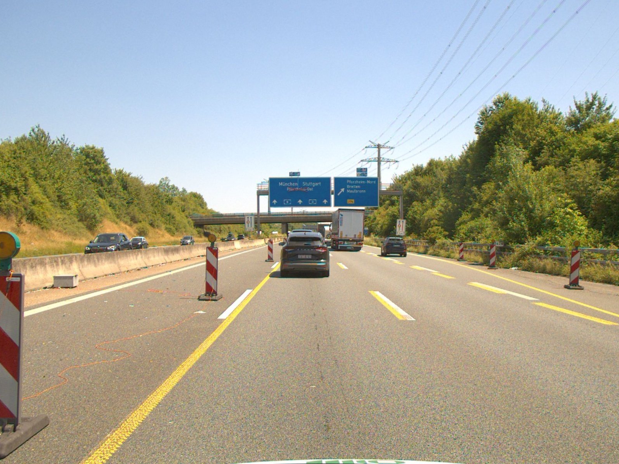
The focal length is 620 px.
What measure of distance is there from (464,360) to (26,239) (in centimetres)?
6417

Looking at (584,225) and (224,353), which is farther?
(584,225)

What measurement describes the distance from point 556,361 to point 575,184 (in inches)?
1381

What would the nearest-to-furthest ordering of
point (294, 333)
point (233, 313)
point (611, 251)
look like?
point (294, 333) < point (233, 313) < point (611, 251)

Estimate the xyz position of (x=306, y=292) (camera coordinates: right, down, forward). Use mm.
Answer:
(-75, 1530, 16720)

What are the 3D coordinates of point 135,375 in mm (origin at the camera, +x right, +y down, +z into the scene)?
(-1846, 1460, 6702)

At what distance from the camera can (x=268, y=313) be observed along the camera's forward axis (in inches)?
477

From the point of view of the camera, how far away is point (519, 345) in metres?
8.95

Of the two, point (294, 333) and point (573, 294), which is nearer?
point (294, 333)

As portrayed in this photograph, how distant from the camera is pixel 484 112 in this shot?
219 feet

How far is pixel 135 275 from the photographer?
2252 cm

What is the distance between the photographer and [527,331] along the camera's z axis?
10.1 m

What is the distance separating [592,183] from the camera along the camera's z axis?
112 feet

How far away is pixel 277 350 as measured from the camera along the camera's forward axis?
8.27 m

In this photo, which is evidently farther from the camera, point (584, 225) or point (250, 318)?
point (584, 225)

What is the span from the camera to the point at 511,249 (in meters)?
36.2

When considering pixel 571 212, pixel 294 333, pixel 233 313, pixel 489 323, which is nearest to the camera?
pixel 294 333

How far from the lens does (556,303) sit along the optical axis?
14796mm

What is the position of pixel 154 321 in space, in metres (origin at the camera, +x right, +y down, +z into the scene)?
(-2.71, 1.49, 11.02)

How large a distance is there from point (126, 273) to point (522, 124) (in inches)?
1701

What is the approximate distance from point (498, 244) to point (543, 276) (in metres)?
11.9

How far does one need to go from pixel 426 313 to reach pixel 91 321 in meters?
6.20

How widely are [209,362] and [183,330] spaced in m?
2.64
